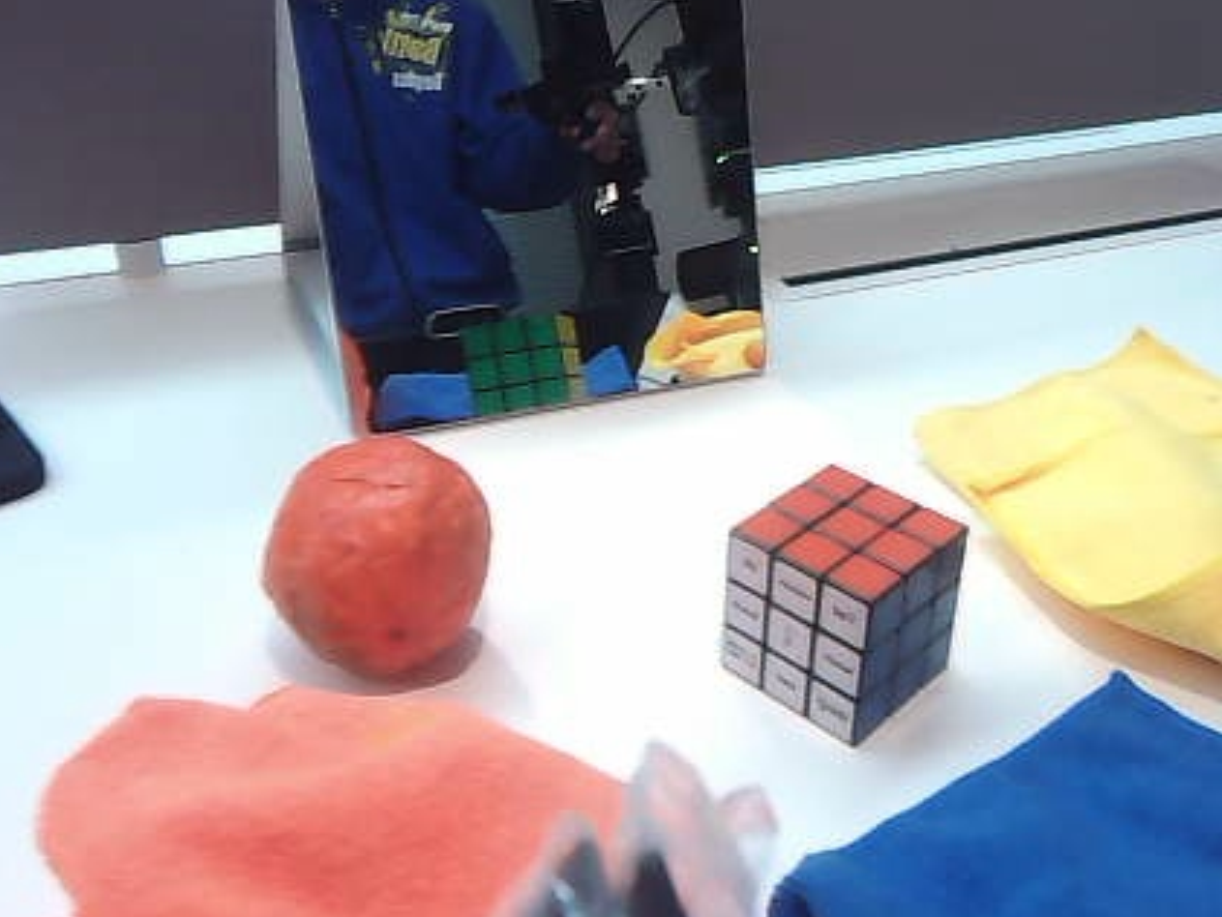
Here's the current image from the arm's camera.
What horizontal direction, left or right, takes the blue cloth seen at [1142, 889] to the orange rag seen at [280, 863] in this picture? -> Left.
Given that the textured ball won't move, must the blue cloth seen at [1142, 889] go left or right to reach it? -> Left.
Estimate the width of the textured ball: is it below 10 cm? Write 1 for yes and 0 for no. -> 1
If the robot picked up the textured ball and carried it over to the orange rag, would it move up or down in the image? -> Down.
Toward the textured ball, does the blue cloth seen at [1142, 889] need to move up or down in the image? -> Up.
